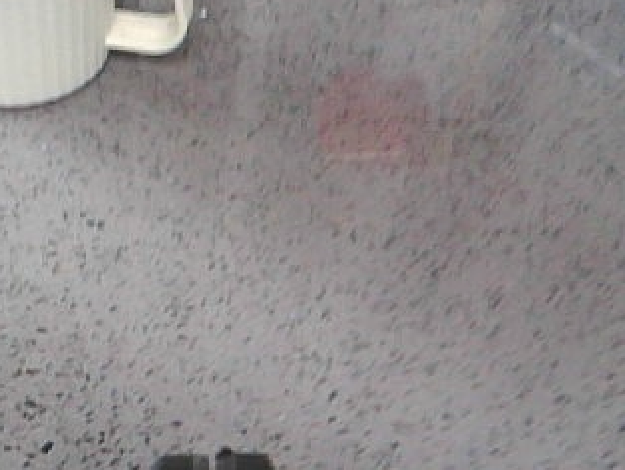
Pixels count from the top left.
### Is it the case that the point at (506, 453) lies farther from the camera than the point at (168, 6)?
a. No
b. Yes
a

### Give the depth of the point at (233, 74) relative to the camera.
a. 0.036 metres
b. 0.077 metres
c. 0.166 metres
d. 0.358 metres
d

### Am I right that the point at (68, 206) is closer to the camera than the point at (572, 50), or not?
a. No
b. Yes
b

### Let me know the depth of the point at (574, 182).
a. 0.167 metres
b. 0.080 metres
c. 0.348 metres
c

